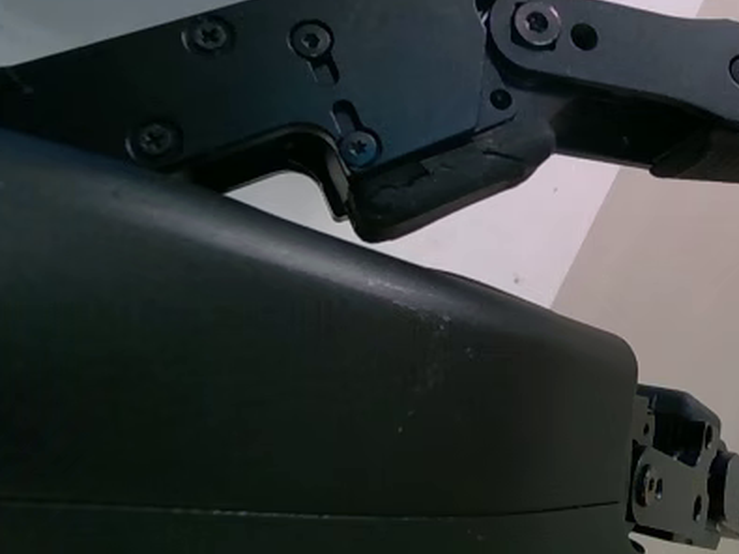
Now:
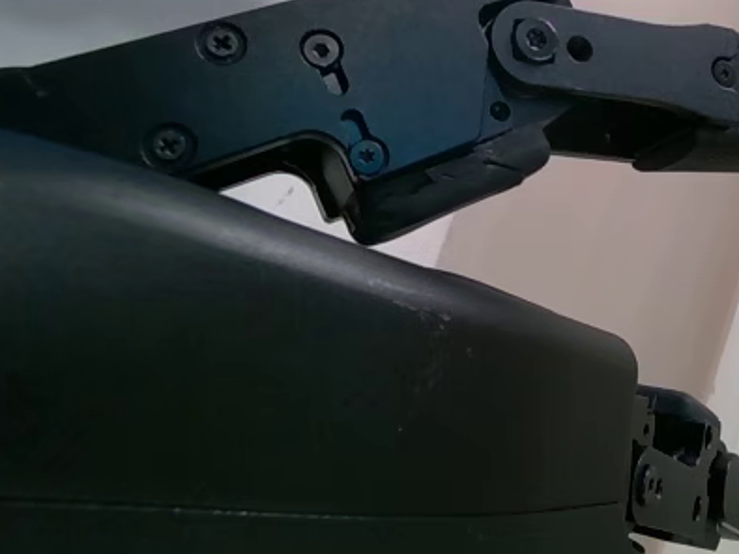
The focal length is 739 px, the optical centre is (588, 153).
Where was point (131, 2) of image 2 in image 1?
hidden
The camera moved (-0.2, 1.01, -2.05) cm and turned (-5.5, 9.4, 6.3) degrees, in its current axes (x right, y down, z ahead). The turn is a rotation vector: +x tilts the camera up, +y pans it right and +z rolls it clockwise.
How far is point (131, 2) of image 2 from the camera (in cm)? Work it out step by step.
Match in image 1: hidden, so can't triangulate
Estimated depth: about 23.7 cm
